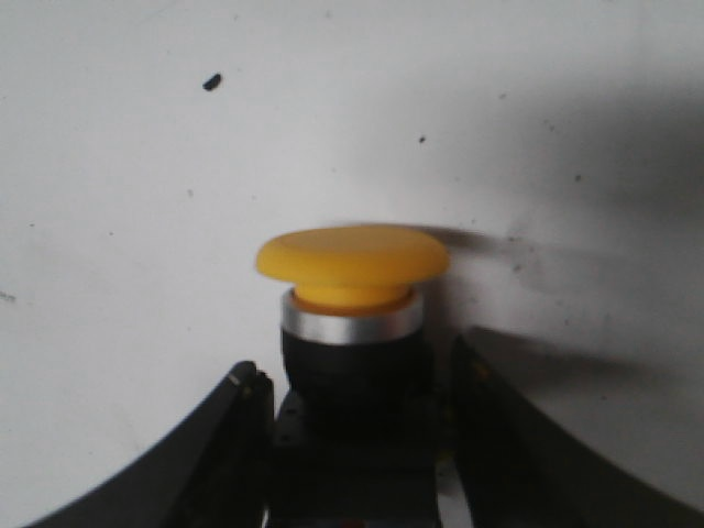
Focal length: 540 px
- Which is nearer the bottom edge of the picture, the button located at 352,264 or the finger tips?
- the finger tips
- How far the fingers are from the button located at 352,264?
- ~34 millimeters
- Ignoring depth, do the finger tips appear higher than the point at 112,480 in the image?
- yes
